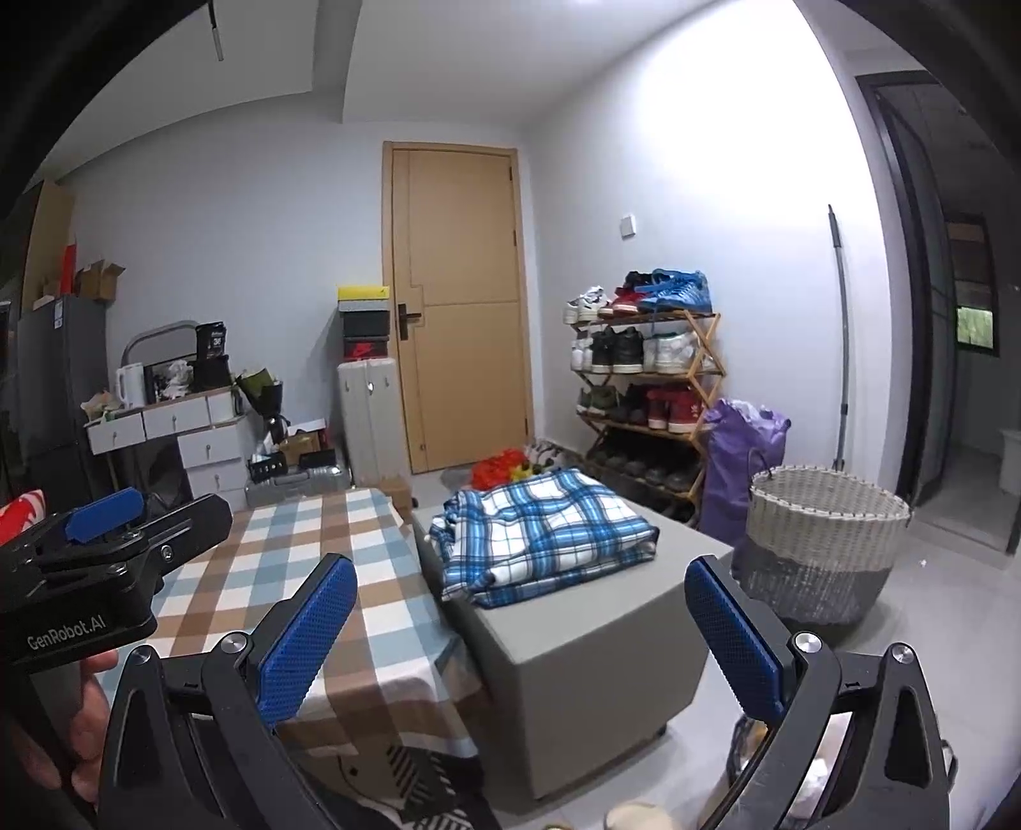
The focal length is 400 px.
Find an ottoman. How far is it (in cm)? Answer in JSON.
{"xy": [586, 670], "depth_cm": 38.0}
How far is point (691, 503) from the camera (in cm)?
125.2
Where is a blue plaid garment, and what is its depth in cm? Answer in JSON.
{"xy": [551, 531], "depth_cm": 47.4}
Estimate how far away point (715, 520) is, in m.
1.11
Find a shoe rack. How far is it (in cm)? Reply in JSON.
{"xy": [707, 373], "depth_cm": 121.2}
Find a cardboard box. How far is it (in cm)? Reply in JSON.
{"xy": [395, 482], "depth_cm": 183.0}
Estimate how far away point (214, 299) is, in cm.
162.5
